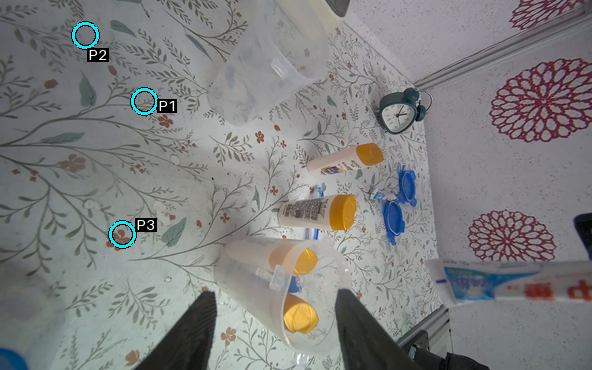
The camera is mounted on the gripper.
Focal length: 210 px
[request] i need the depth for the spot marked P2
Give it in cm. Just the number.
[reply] 19.9
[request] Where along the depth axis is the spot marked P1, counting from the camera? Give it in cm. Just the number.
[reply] 22.2
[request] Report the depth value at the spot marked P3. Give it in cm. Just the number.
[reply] 20.0
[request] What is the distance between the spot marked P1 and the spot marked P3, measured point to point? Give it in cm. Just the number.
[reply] 13.0
